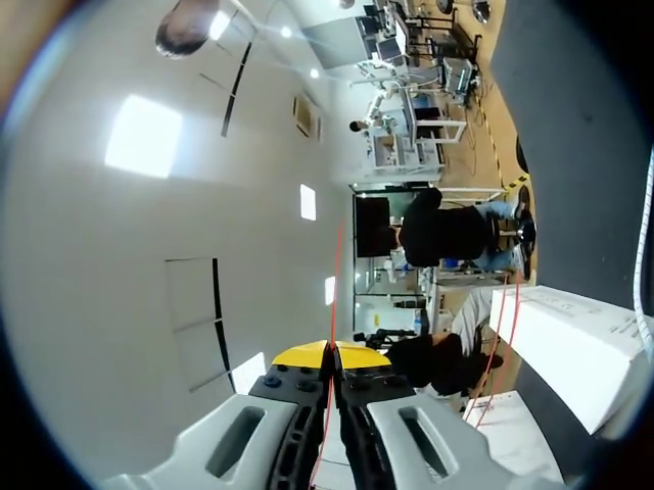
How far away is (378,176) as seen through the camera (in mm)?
4694

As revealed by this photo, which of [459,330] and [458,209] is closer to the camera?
[459,330]

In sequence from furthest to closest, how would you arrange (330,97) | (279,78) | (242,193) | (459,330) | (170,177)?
1. (330,97)
2. (279,78)
3. (242,193)
4. (170,177)
5. (459,330)

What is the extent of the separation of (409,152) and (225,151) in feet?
11.75

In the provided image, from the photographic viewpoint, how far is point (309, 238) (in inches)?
153.20

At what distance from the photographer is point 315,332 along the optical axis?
13.544 ft

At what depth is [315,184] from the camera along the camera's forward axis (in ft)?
13.53

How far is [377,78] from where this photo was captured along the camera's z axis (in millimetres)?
2067

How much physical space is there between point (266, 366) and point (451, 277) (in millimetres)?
2483

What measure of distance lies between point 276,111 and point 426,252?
2888 mm

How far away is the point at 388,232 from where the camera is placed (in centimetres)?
158.8

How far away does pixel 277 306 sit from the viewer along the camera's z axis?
2.88 meters

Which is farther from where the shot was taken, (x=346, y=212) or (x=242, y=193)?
(x=346, y=212)

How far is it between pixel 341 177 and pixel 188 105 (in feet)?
12.92

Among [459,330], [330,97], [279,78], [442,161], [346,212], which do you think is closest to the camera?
[459,330]

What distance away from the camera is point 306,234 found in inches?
149.03

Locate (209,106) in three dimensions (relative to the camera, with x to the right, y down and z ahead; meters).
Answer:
(-1.225, -1.432, 1.543)

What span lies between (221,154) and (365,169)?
3482 mm

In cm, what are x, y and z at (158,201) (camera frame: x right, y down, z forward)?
(-132.1, -36.6, 121.8)

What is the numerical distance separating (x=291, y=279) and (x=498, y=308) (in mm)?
3176

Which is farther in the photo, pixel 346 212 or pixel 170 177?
pixel 346 212

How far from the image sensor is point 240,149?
2091 millimetres

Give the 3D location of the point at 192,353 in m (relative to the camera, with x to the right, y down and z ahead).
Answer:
(-1.237, 0.923, 1.449)
